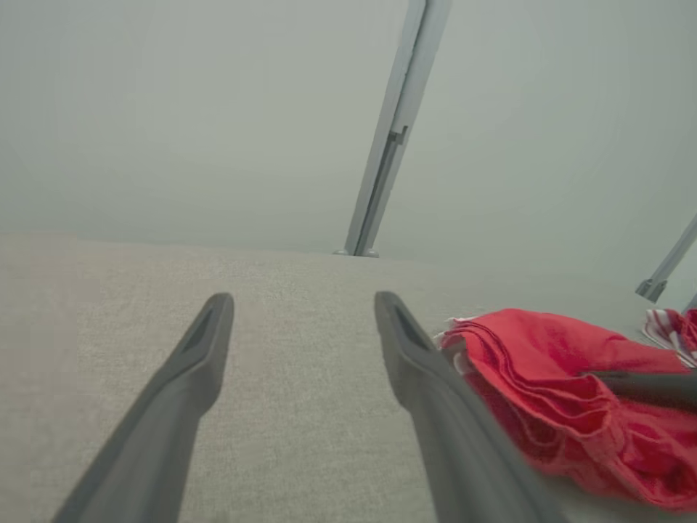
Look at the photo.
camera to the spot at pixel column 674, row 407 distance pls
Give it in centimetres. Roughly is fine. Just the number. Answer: 23
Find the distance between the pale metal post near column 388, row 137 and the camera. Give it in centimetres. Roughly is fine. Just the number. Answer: 68
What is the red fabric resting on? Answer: A pale grey-beige surface
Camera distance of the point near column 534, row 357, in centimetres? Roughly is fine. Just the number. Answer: 24
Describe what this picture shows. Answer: Two dark gripper fingers reach over a pale textured surface with folded red fabric at the right and light metal posts against a plain pale background.
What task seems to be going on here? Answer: A robot seems to be handling or folding cloth.
